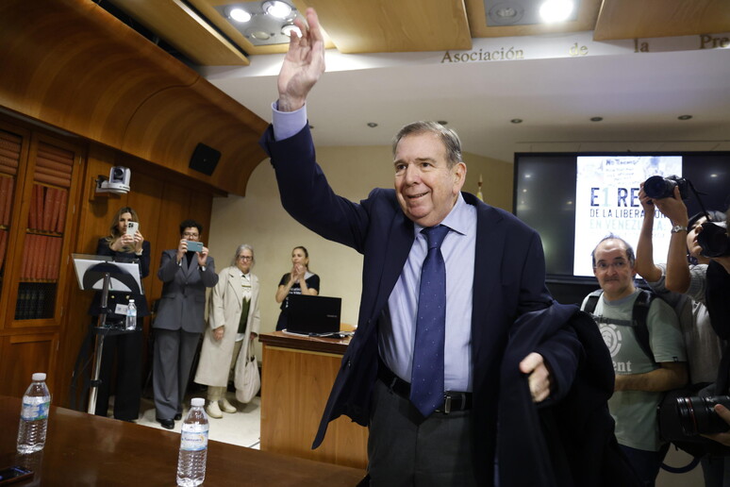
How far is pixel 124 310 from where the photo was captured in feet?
10.9

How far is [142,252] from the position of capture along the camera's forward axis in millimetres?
4020

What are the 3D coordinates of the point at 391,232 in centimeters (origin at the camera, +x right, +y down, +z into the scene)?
(7, -3, 126)

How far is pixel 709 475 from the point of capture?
6.13 feet

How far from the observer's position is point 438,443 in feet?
3.66

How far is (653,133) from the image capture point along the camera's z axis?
14.9ft

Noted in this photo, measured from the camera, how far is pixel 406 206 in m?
1.25

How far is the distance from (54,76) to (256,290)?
2.38 m

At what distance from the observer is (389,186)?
549cm

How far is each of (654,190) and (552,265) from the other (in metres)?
2.44

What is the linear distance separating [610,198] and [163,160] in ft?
14.1

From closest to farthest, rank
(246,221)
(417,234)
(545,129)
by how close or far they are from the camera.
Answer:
(417,234) → (545,129) → (246,221)

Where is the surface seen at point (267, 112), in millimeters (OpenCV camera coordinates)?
(-988, -1322, 4719)

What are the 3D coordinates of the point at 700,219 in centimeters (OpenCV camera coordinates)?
(144, -10, 200)

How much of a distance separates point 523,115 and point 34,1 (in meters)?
3.81

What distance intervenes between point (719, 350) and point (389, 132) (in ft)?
12.2

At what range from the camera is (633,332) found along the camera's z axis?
209 centimetres

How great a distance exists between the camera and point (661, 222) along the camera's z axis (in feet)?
13.7

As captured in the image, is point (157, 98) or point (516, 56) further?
point (157, 98)

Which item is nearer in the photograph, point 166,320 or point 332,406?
point 332,406

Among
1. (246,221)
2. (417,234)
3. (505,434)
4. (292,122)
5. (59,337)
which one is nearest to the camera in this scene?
(505,434)

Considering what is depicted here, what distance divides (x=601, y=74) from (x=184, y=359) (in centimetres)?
409

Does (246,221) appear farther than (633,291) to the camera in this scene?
Yes
